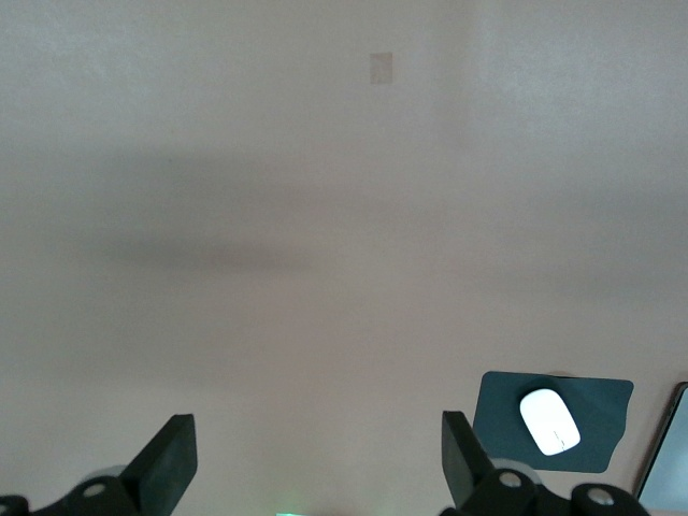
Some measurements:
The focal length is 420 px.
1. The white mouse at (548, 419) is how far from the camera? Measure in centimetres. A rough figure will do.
55 cm
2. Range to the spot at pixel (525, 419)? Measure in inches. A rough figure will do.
22 in
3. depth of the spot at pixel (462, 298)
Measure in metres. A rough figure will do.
0.51 m
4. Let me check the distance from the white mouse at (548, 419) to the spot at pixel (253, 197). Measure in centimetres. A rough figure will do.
47 cm
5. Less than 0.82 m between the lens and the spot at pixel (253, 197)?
yes
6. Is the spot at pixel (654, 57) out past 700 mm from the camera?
no
